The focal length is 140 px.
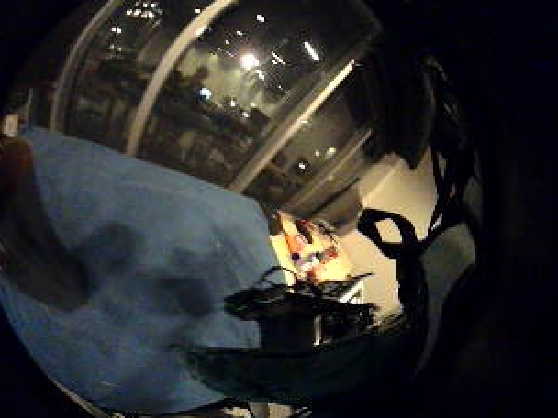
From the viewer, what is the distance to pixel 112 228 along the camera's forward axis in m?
0.153

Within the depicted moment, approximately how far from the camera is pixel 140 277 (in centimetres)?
15.8

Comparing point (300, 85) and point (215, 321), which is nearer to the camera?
point (215, 321)

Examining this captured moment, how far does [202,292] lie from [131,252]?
16.9 centimetres

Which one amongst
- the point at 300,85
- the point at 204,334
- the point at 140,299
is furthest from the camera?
the point at 300,85

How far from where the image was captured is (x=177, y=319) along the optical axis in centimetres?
16.9

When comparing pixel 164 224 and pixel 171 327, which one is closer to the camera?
pixel 171 327

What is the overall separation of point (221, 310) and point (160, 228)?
0.751ft

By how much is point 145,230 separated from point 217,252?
179mm

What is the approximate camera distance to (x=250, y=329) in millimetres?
264

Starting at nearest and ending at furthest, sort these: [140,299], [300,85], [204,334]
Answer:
[140,299], [204,334], [300,85]

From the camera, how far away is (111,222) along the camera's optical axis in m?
0.153

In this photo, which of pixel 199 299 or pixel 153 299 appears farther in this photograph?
pixel 199 299

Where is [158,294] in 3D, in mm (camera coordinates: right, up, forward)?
(-205, -160, 170)

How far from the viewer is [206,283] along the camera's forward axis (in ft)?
0.847

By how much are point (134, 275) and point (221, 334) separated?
208 mm

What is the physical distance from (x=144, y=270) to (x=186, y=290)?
0.093m

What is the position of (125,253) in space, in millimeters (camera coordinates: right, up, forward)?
(-272, -87, 155)

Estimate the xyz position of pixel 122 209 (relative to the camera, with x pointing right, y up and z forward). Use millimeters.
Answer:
(-328, -2, 185)

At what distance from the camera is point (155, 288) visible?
0.170 meters

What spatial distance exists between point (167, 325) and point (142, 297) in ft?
0.224

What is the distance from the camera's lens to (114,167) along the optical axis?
0.201m

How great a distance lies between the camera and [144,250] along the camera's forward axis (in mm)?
189
